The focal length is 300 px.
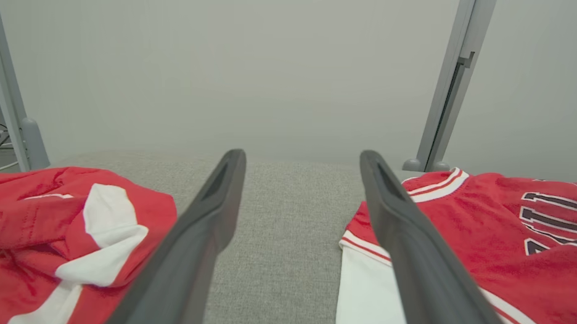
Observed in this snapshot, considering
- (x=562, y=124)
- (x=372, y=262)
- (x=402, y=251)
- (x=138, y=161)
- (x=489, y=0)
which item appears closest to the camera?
(x=402, y=251)

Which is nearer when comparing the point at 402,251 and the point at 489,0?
the point at 402,251

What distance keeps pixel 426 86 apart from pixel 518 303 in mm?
511

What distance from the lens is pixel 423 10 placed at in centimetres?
55.1

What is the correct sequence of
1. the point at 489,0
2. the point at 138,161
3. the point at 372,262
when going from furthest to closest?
the point at 489,0, the point at 138,161, the point at 372,262

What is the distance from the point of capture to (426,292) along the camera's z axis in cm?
6.1

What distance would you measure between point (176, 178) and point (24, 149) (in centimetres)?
75.7

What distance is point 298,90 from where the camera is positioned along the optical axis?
66.1 cm

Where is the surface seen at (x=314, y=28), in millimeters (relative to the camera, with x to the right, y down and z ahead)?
(54, -271, 594)

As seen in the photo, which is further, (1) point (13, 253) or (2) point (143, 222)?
(2) point (143, 222)

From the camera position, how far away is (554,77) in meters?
0.575

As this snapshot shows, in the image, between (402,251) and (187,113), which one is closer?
(402,251)

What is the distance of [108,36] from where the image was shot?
653 mm

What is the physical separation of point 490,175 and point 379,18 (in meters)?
0.394

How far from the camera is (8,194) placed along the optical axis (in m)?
0.298

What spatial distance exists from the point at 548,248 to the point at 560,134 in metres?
0.586

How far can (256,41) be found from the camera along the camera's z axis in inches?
24.45

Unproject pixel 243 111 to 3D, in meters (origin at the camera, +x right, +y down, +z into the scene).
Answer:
(-0.103, -0.115, 0.702)

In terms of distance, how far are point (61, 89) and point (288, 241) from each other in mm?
738

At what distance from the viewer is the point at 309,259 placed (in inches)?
10.39

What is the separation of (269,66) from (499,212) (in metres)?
0.511

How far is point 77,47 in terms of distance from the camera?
673 mm

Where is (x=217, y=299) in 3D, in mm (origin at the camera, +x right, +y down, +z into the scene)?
(-51, 100, 231)
